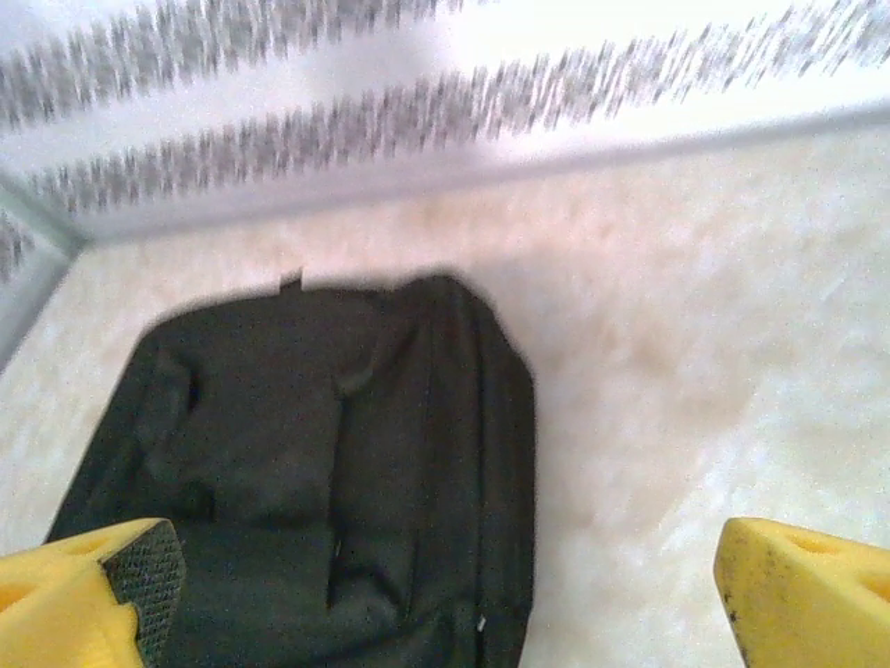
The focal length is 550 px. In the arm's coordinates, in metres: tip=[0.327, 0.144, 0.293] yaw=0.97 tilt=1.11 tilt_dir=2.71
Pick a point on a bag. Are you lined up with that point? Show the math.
Bag: at (319, 459)
Spot straight below the gripper: below the image
Error right in the image ≈ -0.138 m
Error up in the image ≈ 0.108 m
Image right, in the arm's axes = (cos(yaw), sin(yaw)) = (cos(0.97), sin(0.97)) = (0.565, 0.825)
Image up, in the arm's axes = (-sin(yaw), cos(yaw)) = (-0.825, 0.565)
Move = error right × image right + error up × image up = -0.138 × (0.565, 0.825) + 0.108 × (-0.825, 0.565) = (-0.167, -0.053) m
New position = tip + move = (0.327, 0.144) + (-0.167, -0.053) = (0.160, 0.091) m
Length of the move = √((-0.167)² + (-0.053)²) = 0.175 m
Lined up (within 0.02 m)? 0.175 ≥ 0.02, so no
